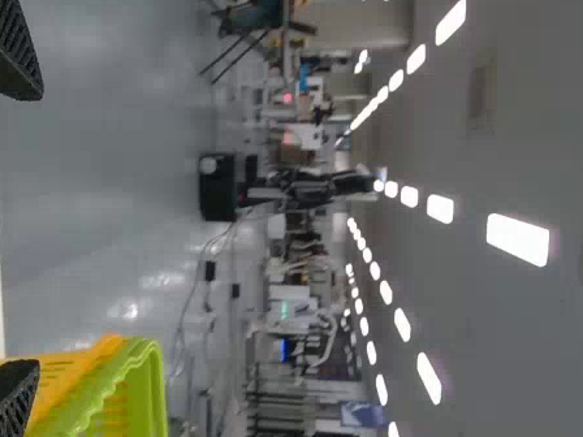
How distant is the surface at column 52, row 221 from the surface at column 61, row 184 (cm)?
17.4
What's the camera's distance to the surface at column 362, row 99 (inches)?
343.4
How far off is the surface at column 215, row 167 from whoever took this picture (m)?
4.364
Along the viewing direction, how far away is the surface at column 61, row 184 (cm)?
205.2
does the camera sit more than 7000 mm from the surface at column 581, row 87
no
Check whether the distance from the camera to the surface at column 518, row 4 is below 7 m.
yes
